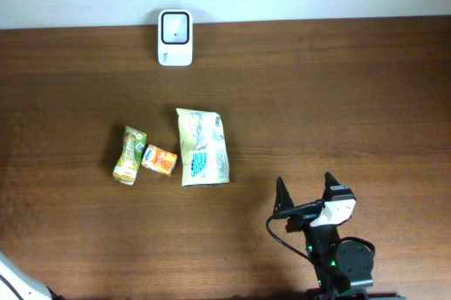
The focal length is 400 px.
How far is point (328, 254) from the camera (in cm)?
63.1
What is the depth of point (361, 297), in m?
0.647
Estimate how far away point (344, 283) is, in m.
0.603
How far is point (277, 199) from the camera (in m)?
0.757
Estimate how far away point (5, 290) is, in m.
0.627
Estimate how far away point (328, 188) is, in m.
0.773
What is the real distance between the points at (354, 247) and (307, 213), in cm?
10.7
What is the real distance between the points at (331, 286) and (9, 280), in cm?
53.3
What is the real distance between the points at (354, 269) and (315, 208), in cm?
13.5
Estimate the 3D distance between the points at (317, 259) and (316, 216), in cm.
7.4
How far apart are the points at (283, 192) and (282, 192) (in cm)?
0.2
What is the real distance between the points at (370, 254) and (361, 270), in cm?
3.1
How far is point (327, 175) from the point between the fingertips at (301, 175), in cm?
4.8
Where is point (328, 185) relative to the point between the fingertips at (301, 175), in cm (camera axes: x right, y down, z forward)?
5.3, 1.9, 0.1
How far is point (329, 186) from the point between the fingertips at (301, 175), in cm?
5.9
